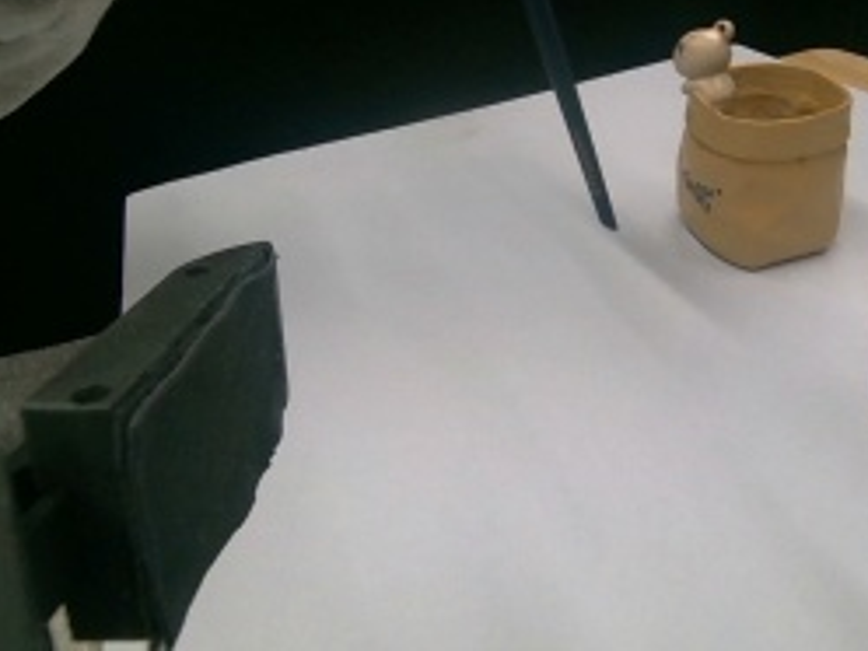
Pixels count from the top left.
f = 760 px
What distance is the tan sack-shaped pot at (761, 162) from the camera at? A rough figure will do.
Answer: around 33 cm
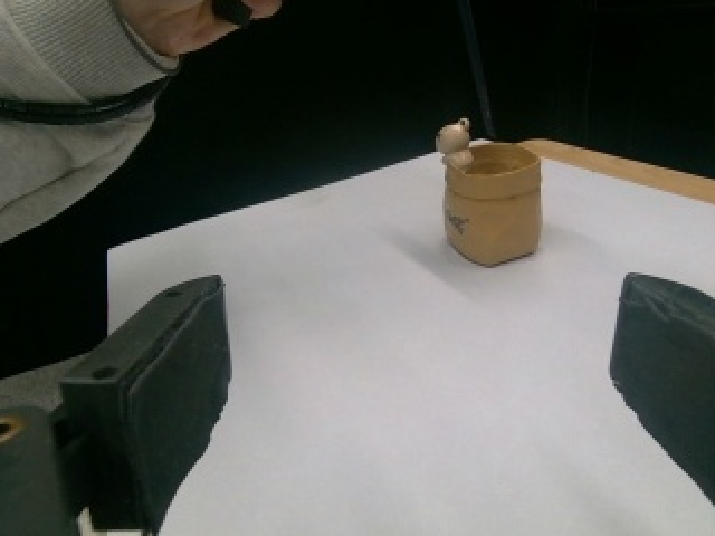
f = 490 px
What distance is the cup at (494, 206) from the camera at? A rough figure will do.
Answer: around 36 cm
